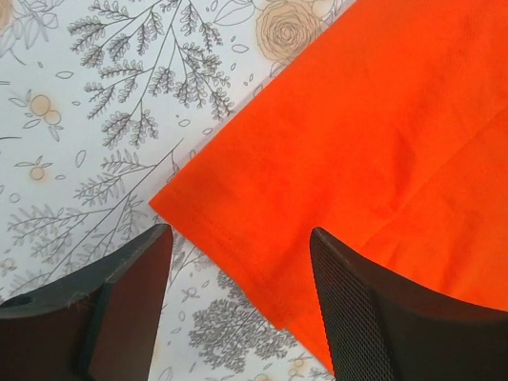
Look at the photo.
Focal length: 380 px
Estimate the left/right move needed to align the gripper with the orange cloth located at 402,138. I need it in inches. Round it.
Right: 4 inches.

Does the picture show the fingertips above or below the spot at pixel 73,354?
Above.

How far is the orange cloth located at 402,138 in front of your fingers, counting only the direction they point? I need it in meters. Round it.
Approx. 0.09 meters.

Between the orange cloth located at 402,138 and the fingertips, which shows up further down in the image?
The fingertips.

